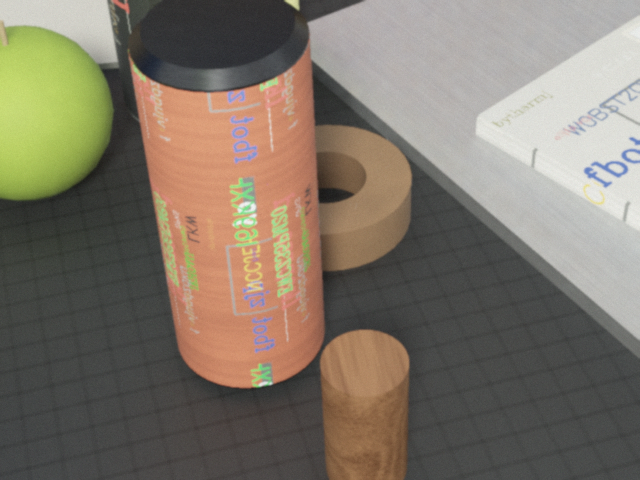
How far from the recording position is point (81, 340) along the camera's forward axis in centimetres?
44.8

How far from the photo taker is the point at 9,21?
604mm

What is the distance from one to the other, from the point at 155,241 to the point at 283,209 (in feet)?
0.409

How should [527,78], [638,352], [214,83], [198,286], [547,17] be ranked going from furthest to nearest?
1. [547,17]
2. [527,78]
3. [638,352]
4. [198,286]
5. [214,83]

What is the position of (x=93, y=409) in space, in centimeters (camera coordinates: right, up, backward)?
(-7.8, -5.9, -42.4)

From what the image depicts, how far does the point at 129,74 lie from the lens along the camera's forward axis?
20.58 inches

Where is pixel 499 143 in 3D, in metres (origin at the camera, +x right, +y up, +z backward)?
(0.074, 0.040, -0.507)

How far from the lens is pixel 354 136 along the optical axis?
19.70 inches

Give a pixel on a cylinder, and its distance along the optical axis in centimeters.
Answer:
(365, 406), 36.1 centimeters

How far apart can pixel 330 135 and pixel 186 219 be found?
0.140 m

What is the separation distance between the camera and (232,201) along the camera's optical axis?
0.365m

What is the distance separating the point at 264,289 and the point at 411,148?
145 mm

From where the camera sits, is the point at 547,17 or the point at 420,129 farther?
the point at 547,17

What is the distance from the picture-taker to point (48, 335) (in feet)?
1.478

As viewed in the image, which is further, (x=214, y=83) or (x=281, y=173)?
(x=281, y=173)

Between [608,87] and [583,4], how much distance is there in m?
0.082

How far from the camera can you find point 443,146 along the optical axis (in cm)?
51.1

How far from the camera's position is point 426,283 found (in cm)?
46.3
